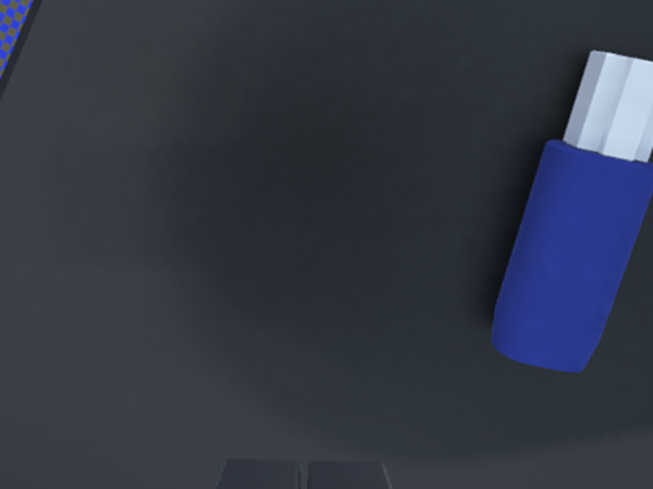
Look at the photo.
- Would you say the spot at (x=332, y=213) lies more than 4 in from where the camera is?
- Yes.
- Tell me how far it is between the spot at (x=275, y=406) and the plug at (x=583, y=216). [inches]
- Roughly 2.6 in.
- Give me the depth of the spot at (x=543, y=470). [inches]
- Roughly 5.9 in.
